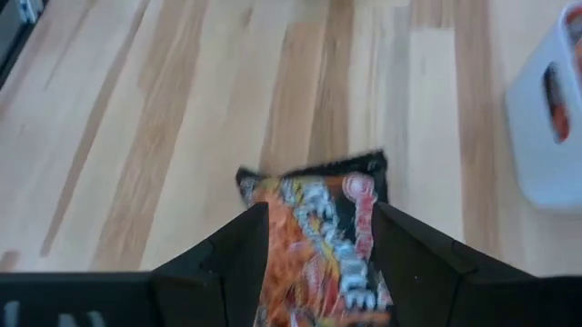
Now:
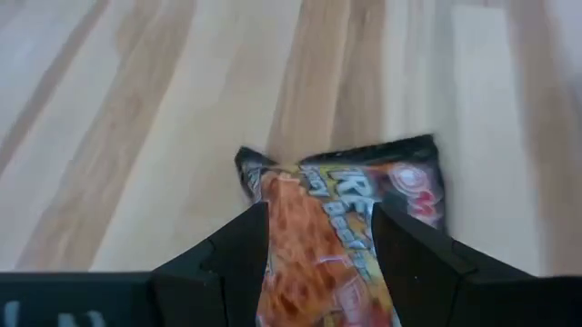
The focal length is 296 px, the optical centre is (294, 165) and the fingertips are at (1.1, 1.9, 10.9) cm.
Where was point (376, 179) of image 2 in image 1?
[332, 188]
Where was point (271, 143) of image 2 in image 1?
[262, 162]
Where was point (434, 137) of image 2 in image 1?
[384, 150]
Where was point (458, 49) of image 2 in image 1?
[412, 69]
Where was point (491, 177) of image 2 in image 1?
[430, 181]
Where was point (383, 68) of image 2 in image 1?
[349, 92]
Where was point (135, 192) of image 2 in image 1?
[166, 205]
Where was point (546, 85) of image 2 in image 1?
[482, 99]
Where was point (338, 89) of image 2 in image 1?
[314, 113]
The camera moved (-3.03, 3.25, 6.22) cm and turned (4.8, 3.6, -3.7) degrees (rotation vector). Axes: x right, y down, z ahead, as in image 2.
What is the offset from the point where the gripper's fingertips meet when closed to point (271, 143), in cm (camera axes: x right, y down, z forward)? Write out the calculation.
In image 1: (262, 162)
Lens distortion: small
Corrected for the turn = (262, 162) rotated by (-4.8, -3.6, 3.7) degrees = (242, 184)
Shift in y = 184 − 143 = 41 px
Pixels from centre = 184 − 165 = 19 px
Depth = (focal length × move down − pixels from centre × move ahead) ÷ shift = (296 × 3.25 − 19 × 6.22) ÷ 41 = (962 − 118.18) ÷ 41 = 843.82 ÷ 41 = 20.6 cm
Right of the camera = (x − centre x) × depth ÷ focal length = (271 − 294) × 20.6 ÷ 296 = -1.6 cm
Down from the camera = (y − centre y) × depth ÷ focal length = (143 − 165) × 20.6 ÷ 296 = -1.5 cm
Offset = (right, down, depth) − fingertips = (-1.6, -1.5, 20.6) − (1.1, 1.9, 10.9) = (-2.7, -3.4, 9.7) cm
Between the fingers? no
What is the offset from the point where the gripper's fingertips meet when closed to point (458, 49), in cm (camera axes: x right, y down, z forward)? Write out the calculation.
In image 1: (412, 69)
Lens distortion: small
Corrected for the turn = (412, 69) rotated by (-4.8, -3.6, 3.7) degrees = (394, 104)
Shift in x = 394 − 458 = -64 px
Pixels from centre = 394 − 294 = 100 px
Depth = (focal length × move right − pixels from centre × move ahead) ÷ shift = (296 × (-3.03) − 100 × 6.22) ÷ (-64) = (-896.88 − 622) ÷ (-64) = -1518.88 ÷ (-64) = 23.7 cm
Right of the camera = (x − centre x) × depth ÷ focal length = (458 − 294) × 23.7 ÷ 296 = 13.1 cm
Down from the camera = (y − centre y) × depth ÷ focal length = (49 − 165) × 23.7 ÷ 296 = -9.3 cm
Offset = (right, down, depth) − fingertips = (13.1, -9.3, 23.7) − (1.1, 1.9, 10.9) = (12.0, -11.2, 12.8) cm
Between the fingers? no
